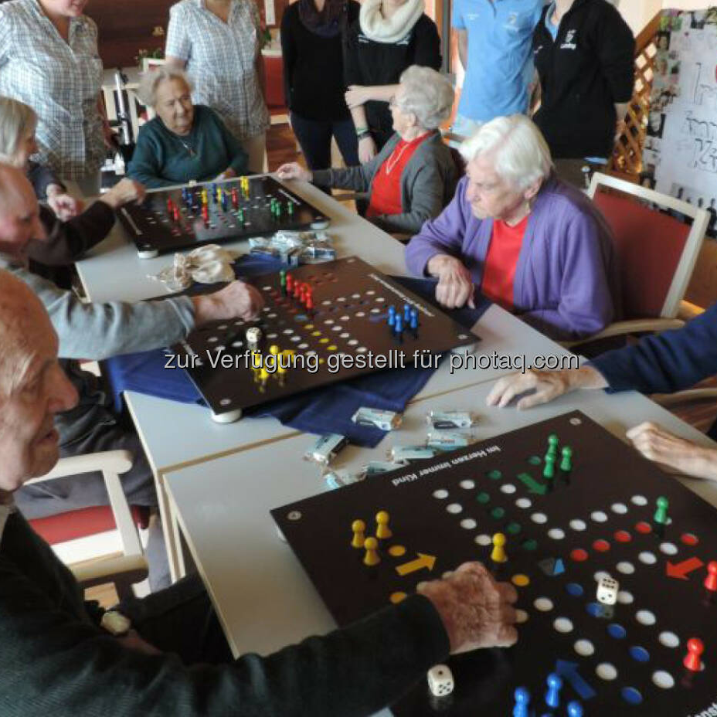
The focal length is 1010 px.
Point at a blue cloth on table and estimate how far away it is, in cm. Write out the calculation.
Pixel: (298, 405)
Opposite edges: (108, 378), (432, 375)
Apparent span = sqrt((432 - 108)^2 + (378 - 375)^2) = 324 px
Physical span: about 66.1 cm
Distance = focal length * physical span / apparent span = 1010 * 66.1 / 324 = 206.1 cm
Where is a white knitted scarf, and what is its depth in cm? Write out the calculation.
Pixel: (390, 23)
Opposite edges: (359, 23), (424, 11)
Apparent span = sqrt((424 - 359)^2 + (23 - 11)^2) = 66 px
Physical span: about 26.3 cm
Distance = focal length * physical span / apparent span = 1010 * 26.3 / 66 = 402.5 cm
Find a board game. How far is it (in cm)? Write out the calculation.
Pixel: (314, 337)
Opposite edges: (181, 365), (440, 310)
Apparent span = sqrt((440 - 181)^2 + (365 - 310)^2) = 265 px
Physical span: about 57.9 cm
Distance = focal length * physical span / apparent span = 1010 * 57.9 / 265 = 220.7 cm
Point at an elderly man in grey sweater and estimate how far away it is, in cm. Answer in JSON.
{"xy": [83, 329], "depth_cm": 217.3}
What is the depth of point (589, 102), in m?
3.711
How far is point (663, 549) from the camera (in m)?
1.599
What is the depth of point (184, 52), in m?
4.084
